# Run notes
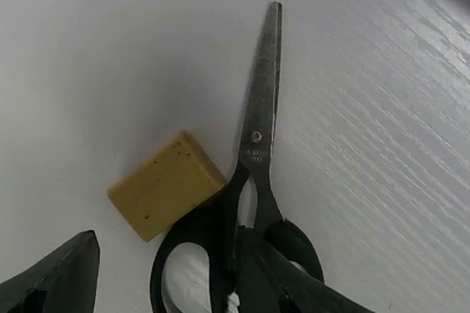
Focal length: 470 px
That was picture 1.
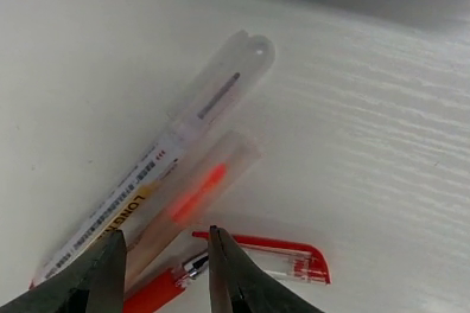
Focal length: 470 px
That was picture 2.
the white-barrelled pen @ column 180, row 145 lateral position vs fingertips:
right 0.2 in
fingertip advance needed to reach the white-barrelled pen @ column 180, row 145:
1.5 in
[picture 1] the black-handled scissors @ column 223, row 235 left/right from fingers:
right 0.7 in
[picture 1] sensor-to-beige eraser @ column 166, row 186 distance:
5.9 in
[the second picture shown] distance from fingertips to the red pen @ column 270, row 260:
1.8 in
